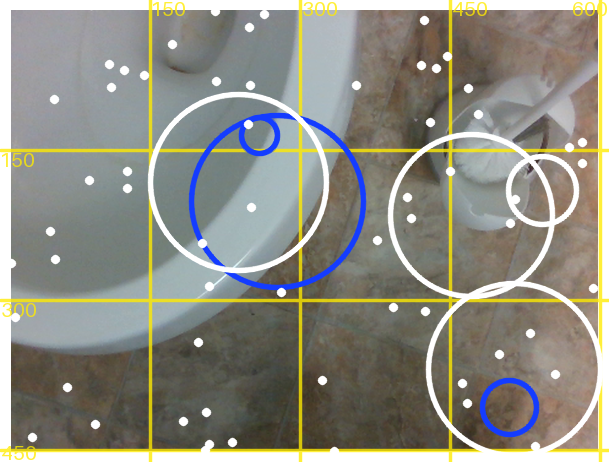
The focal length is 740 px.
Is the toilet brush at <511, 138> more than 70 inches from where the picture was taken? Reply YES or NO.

NO

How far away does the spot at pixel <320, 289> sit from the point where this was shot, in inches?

35.1

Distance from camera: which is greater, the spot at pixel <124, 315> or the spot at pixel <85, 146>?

spot at pixel <85, 146>

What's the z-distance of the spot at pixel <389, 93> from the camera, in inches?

35.5

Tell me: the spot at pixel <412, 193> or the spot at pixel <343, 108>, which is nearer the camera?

spot at pixel <343, 108>

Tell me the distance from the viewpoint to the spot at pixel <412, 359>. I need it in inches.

34.9

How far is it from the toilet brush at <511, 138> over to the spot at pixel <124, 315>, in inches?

17.0

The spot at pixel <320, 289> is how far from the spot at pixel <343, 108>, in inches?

15.0

